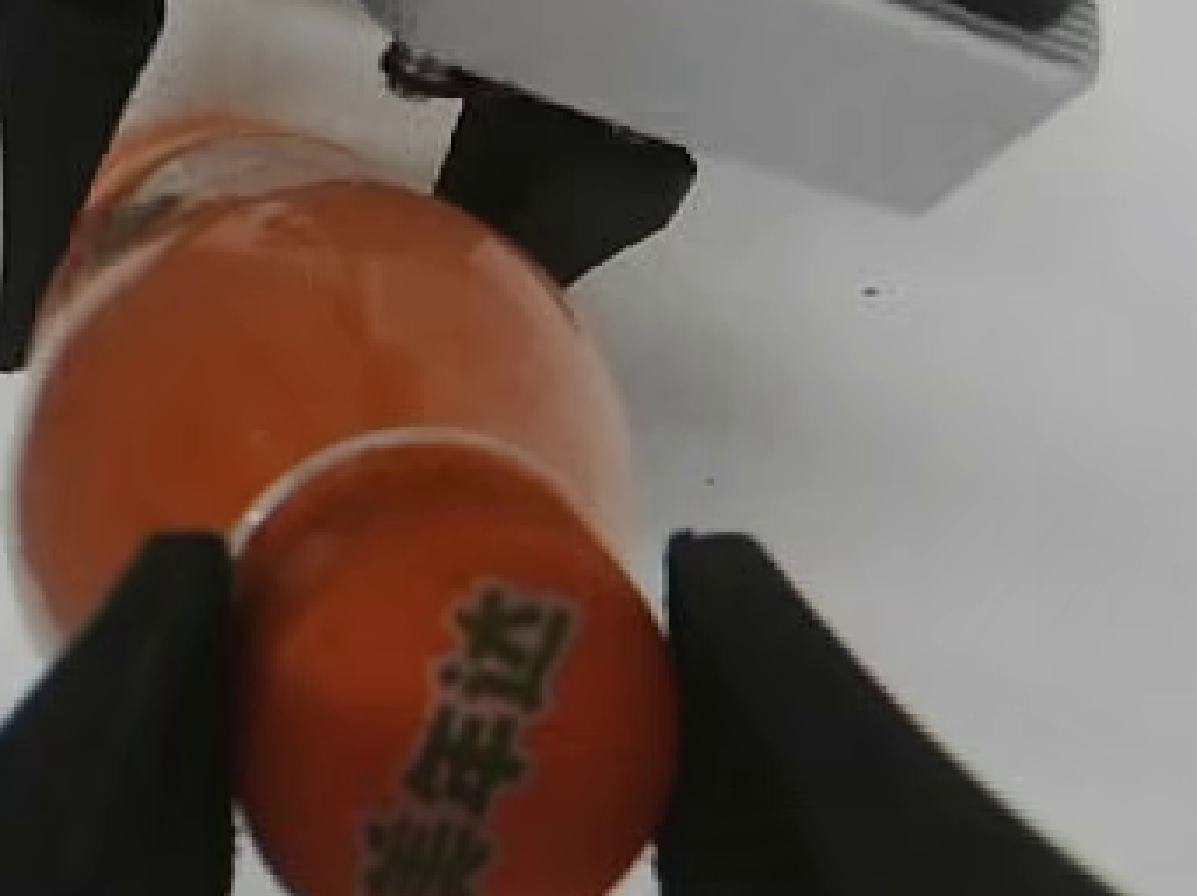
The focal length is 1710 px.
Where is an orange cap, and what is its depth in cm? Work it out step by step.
Pixel: (456, 712)
Edge pixels: (239, 694), (673, 694)
Apparent size = 673 − 239 = 434 px
Physical size ≈ 2.7 cm
Depth = focal length × physical size ÷ apparent size = 1710 × 2.7 ÷ 434 = 10.6 cm
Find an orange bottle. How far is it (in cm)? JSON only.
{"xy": [295, 358], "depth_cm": 14.1}
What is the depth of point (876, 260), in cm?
37.2
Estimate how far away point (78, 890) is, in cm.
7.7
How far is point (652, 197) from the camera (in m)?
0.245
